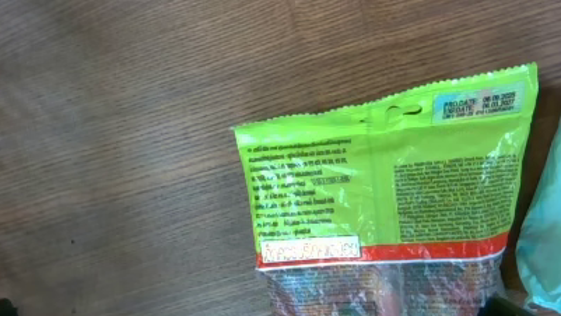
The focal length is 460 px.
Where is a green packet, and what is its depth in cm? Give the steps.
Location: (382, 178)
Edges: (258, 266), (508, 229)
Size in the image = √((508 − 258)² + (266 − 229)²) = 253 px
Physical size ≈ 12.3 cm
Depth = focal length × physical size / size in the image = 460 × 12.3 / 253 = 22.4 cm
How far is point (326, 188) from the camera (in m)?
0.223
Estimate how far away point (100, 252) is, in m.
0.274
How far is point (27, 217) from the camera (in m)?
0.277
